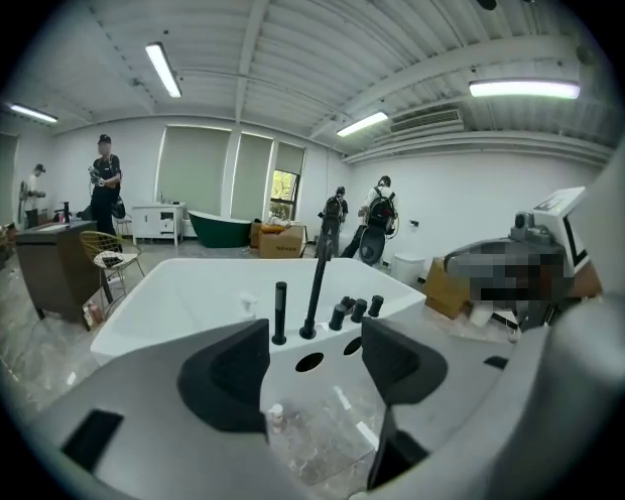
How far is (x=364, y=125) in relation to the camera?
6.660 feet

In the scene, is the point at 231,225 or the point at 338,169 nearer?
the point at 231,225

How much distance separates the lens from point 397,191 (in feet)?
9.500

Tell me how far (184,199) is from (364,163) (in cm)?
445.7

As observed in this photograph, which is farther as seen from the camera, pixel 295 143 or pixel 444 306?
pixel 295 143

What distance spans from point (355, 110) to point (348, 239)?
257.3cm

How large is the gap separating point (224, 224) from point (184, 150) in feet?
6.497

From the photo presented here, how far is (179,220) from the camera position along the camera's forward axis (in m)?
2.467

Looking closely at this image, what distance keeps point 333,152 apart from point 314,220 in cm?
194.6

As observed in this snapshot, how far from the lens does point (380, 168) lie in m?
3.231

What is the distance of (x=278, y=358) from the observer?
15.05 inches

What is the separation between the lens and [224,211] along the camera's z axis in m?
3.062

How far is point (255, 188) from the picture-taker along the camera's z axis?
10.688 feet

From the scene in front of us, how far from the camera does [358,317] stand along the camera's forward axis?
534 mm

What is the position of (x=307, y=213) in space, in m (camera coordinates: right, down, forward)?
(-0.119, -0.968, 3.912)

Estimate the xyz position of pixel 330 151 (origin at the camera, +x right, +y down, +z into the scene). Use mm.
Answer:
(474, -2647, 3642)

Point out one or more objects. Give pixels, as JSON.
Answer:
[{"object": "bottle", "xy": [276, 418]}]
